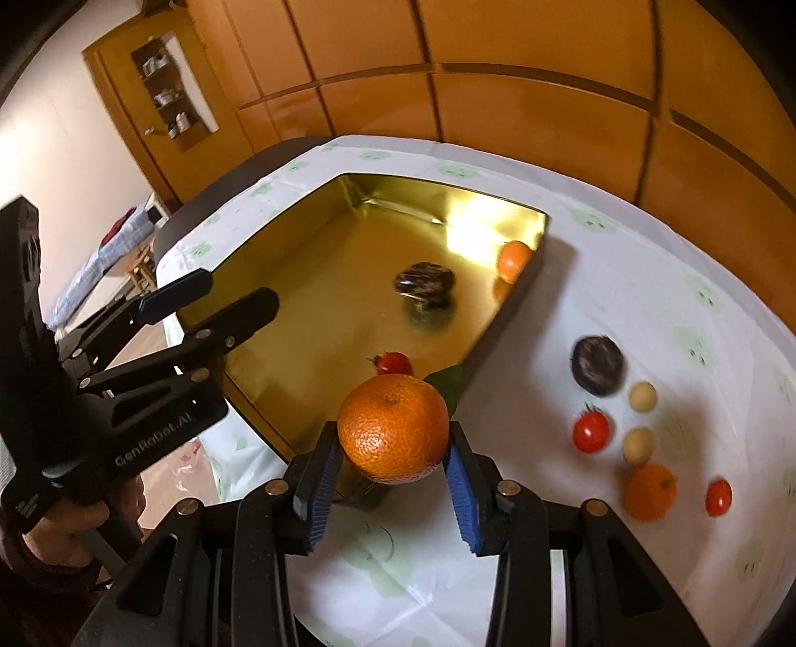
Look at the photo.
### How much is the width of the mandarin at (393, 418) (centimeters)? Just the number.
4

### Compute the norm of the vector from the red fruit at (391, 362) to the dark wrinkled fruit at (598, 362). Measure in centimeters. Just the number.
15

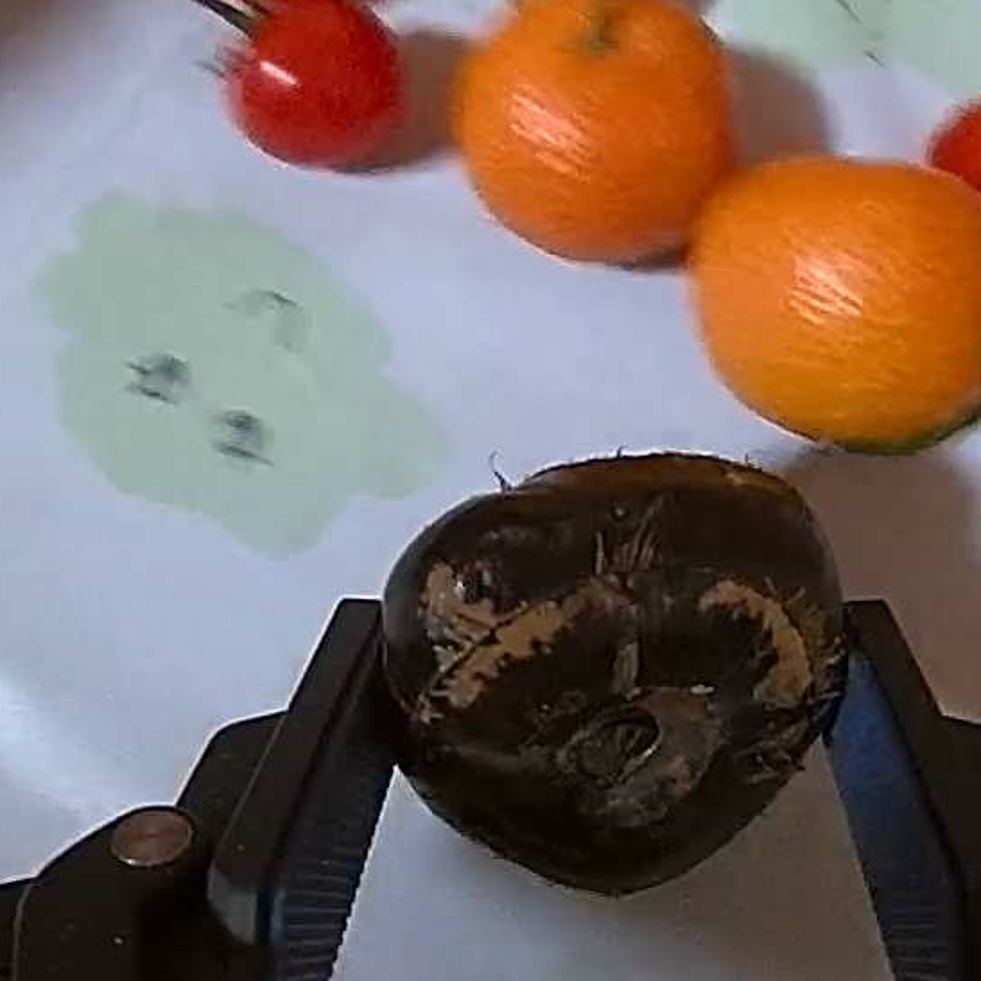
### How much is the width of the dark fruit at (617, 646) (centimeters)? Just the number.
4

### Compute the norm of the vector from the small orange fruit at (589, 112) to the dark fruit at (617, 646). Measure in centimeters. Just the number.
7

